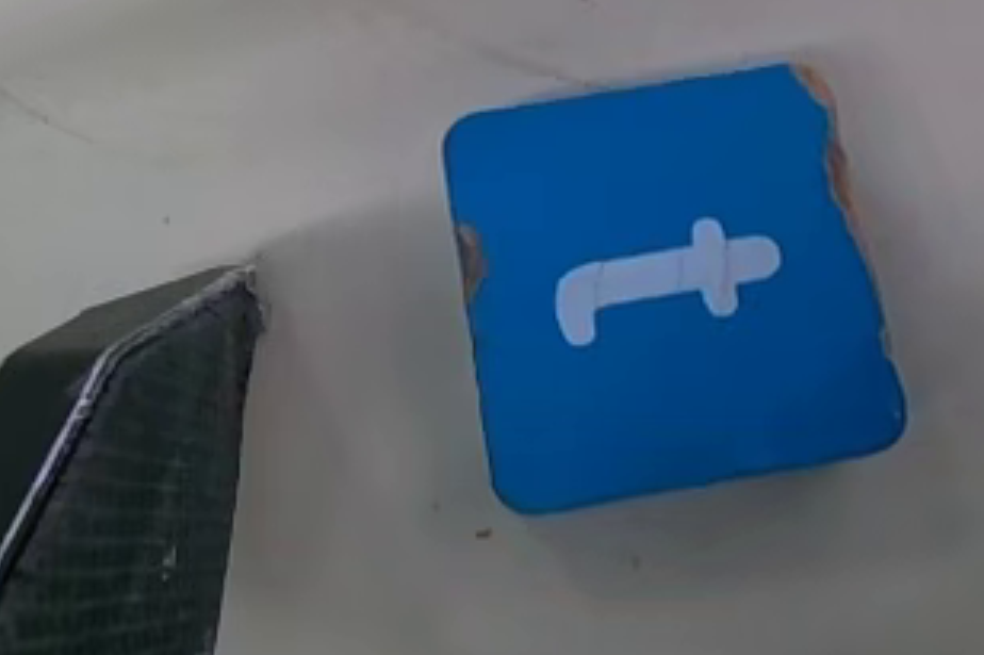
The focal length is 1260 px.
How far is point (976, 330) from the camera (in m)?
0.102
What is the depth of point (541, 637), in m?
0.096
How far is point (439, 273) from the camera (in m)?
0.104
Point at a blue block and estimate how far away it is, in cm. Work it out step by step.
Pixel: (678, 330)
Edges: (636, 89), (705, 482)
Apparent size = sqrt((705 - 636)^2 + (482 - 89)^2) = 399 px
Physical size: about 3.1 cm
Distance = focal length * physical size / apparent size = 1260 * 3.1 / 399 = 9.8 cm
